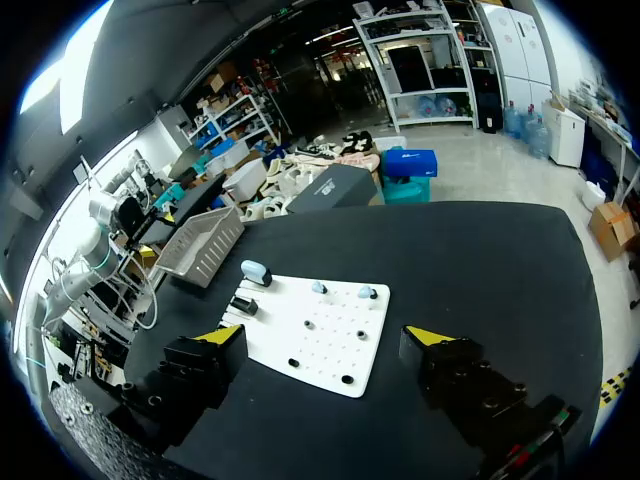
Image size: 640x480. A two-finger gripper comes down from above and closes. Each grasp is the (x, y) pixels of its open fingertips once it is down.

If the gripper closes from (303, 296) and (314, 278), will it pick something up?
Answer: No

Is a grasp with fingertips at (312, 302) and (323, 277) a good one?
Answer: Yes

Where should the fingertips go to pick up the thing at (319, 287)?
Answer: [[317, 299], [325, 280]]

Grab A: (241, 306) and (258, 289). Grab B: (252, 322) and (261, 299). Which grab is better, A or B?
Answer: B

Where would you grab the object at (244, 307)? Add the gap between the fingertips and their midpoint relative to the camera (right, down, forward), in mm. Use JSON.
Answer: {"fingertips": [[233, 310], [265, 307]], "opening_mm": 81, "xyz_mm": [-136, 104, 351]}

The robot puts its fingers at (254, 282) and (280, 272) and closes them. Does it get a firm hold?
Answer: No

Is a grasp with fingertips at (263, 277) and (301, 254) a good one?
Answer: No

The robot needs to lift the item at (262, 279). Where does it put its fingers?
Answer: [[247, 286], [269, 264]]

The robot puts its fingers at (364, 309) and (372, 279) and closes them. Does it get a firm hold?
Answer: Yes

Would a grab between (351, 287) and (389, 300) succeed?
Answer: Yes

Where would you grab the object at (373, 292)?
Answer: [[366, 305], [370, 283]]

